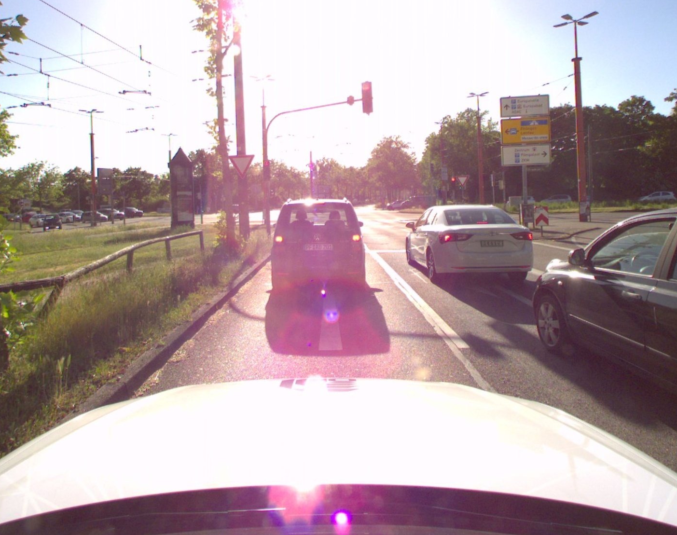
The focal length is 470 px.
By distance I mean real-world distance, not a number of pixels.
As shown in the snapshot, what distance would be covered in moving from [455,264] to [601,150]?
6212 centimetres

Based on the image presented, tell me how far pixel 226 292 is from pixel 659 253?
581 cm

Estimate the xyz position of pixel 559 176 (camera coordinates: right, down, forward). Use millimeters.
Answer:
(30563, -12599, 65910)

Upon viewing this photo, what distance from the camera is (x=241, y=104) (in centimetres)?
1402

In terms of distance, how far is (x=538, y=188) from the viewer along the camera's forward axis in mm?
69685

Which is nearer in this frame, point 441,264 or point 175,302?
point 175,302

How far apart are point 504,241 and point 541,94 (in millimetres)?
16599

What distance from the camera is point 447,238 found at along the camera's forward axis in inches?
335

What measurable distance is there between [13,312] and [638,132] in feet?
235

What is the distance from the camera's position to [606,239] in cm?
432

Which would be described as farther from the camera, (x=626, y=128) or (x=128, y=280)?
(x=626, y=128)

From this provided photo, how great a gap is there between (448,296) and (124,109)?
19.7 metres

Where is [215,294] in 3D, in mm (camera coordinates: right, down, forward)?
(-1979, 402, 7439)

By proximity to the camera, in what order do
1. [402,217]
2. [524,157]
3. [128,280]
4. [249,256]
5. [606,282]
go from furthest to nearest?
[402,217] → [524,157] → [249,256] → [128,280] → [606,282]

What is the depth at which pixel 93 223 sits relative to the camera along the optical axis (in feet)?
163

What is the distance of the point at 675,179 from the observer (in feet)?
204

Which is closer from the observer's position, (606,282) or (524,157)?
(606,282)

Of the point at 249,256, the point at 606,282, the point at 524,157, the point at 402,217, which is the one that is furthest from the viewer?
the point at 402,217

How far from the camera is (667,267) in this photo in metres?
3.45

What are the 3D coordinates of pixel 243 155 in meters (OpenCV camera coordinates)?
(-3.03, -3.47, 14.20)

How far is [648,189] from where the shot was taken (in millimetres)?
62971

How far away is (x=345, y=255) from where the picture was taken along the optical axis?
26.8ft

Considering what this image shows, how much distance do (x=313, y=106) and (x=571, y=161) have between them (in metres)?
57.1
